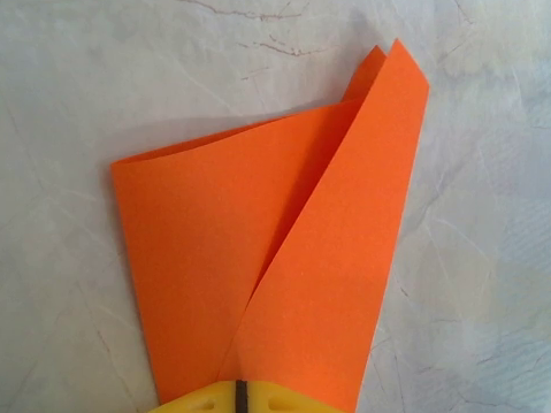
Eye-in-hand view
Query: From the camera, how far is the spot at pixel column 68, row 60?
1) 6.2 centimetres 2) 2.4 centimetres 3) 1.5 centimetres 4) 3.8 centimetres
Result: 1)
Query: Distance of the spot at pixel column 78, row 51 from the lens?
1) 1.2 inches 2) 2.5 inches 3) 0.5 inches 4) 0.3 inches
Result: 2)
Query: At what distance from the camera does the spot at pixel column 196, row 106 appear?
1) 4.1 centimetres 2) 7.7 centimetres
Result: 2)
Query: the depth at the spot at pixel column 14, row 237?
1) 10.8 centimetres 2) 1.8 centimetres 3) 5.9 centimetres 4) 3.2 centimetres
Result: 3)
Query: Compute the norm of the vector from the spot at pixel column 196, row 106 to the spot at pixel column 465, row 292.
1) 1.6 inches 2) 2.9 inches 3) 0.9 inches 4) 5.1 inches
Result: 4)
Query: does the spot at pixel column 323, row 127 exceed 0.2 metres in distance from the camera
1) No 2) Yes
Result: 1)
